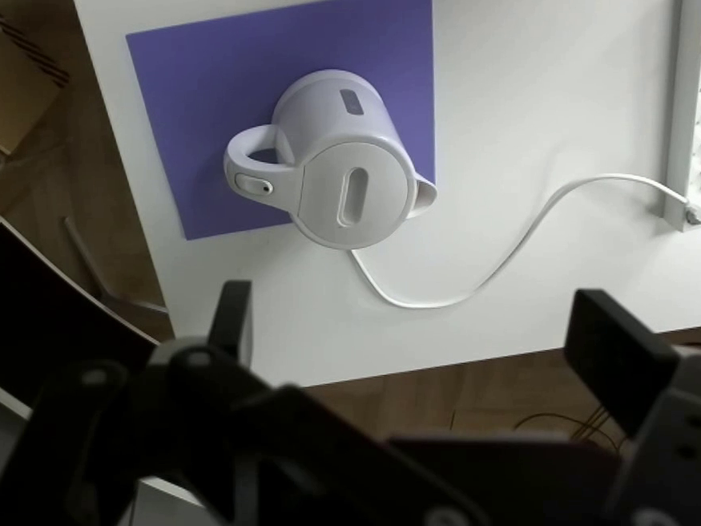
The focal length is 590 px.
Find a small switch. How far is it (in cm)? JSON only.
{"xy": [255, 186], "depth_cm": 53.5}
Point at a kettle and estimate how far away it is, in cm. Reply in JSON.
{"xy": [344, 182], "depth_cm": 52.8}
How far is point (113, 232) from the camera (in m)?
1.54
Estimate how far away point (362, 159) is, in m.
0.52
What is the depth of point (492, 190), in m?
0.76
